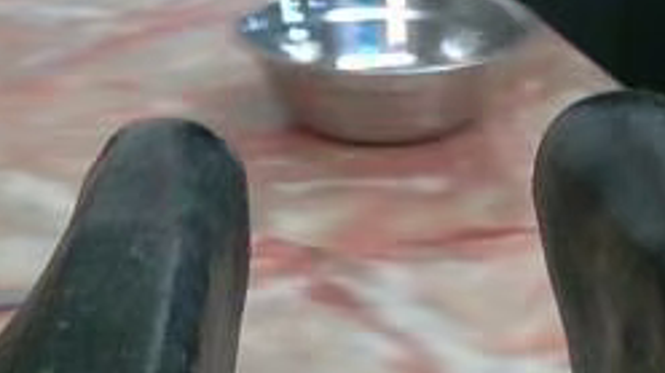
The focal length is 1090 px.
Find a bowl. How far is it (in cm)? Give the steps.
Position in the image: (384, 89)
Edges: (264, 64), (502, 64)
Size in pixels = 502 - 264 = 238 px
Actual size ~ 10.9 cm
Distance from the camera = focal length * actual size / size in pixels = 1090 * 10.9 / 238 = 49.9 cm
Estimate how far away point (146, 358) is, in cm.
6.5
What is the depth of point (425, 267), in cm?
41.2
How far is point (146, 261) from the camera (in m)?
0.075
